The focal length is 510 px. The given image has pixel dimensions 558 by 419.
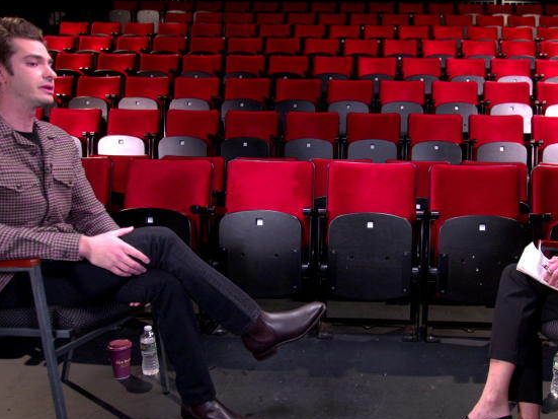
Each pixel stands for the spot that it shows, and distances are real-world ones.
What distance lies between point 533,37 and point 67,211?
7.07 m

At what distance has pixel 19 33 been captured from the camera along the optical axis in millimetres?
1664

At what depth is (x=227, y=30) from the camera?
7464mm

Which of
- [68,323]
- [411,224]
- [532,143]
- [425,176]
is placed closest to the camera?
[68,323]

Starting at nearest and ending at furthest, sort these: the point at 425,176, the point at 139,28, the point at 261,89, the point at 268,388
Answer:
the point at 268,388, the point at 425,176, the point at 261,89, the point at 139,28

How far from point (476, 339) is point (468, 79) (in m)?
3.87

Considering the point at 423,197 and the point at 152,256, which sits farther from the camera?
the point at 423,197

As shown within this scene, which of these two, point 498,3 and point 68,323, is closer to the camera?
point 68,323

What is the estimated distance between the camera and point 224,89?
5549 mm

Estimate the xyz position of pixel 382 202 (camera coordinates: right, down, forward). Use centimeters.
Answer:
(54, -4, 257)

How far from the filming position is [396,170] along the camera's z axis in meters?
2.57

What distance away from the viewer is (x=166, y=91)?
5.37 metres

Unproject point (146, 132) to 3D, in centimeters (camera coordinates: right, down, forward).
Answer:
(-103, -61, 429)

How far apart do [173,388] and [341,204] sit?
1.21 meters

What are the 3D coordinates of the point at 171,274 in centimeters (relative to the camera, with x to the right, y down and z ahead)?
(-31, 19, 154)

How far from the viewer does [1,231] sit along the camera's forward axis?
146cm

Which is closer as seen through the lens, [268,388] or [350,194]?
[268,388]

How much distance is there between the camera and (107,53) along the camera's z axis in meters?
6.56

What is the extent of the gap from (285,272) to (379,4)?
7.53 meters

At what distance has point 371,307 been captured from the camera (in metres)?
2.82

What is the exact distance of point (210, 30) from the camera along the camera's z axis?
7.44m

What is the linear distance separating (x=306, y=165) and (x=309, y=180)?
8 centimetres

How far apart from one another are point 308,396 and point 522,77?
470 cm
